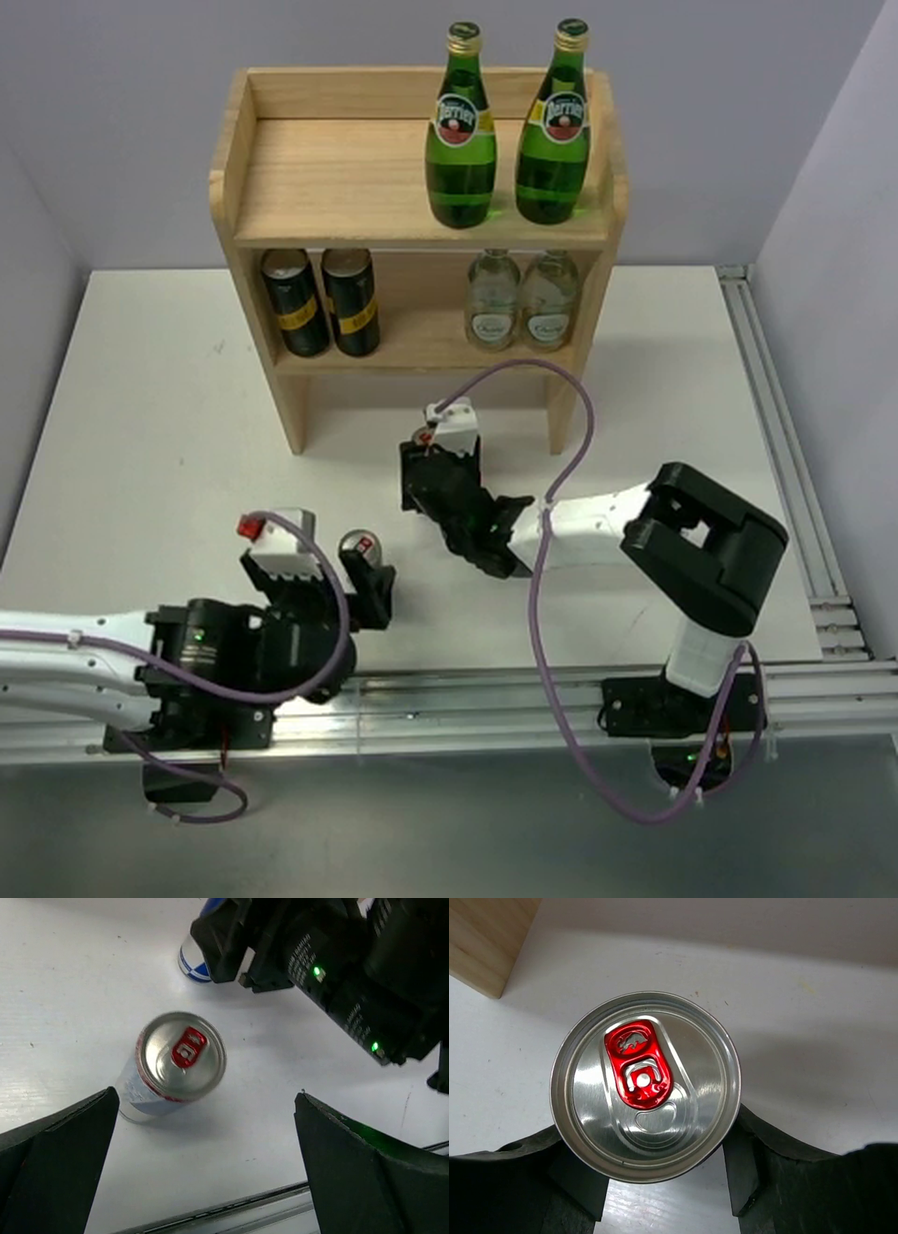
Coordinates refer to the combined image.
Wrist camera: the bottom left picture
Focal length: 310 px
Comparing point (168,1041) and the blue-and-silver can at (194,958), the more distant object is the blue-and-silver can at (194,958).
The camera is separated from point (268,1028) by 368 mm.
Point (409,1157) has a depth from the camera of 75 mm.
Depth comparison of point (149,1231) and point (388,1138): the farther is point (149,1231).
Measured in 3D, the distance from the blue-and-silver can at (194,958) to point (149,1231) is 259 mm.
